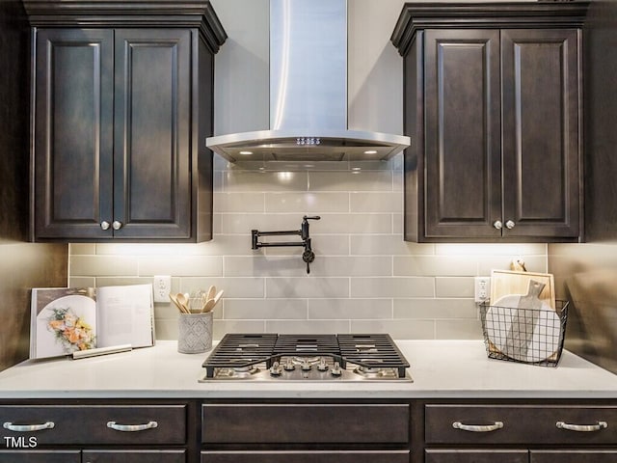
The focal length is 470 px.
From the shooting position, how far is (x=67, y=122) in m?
1.92

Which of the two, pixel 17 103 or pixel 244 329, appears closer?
pixel 17 103

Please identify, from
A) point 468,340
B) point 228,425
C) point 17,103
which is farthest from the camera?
point 468,340

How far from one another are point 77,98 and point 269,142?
846 mm

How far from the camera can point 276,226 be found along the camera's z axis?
2250 millimetres

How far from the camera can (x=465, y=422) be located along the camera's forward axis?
1573 millimetres

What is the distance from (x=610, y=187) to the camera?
176 cm

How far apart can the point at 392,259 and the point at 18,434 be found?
163cm

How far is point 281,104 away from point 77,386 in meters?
1.33

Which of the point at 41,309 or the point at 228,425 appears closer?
the point at 228,425

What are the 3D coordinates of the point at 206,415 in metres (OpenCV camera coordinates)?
(-0.34, 0.62, 1.57)

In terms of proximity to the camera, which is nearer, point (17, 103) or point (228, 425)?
point (228, 425)

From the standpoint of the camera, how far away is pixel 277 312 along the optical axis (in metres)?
2.25

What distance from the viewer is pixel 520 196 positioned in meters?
1.91

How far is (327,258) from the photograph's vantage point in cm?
225

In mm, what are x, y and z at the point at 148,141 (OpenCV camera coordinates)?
(-656, -370, 1918)

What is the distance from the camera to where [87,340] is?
1981 mm

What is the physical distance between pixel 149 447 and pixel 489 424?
45.2 inches

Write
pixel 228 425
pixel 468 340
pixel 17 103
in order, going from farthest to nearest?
pixel 468 340
pixel 17 103
pixel 228 425

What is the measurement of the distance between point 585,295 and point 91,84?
7.22ft

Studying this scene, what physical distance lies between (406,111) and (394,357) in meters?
1.12

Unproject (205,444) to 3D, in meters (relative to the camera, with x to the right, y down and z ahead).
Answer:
(-0.35, 0.72, 1.59)

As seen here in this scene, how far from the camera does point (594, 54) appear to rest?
6.09 feet
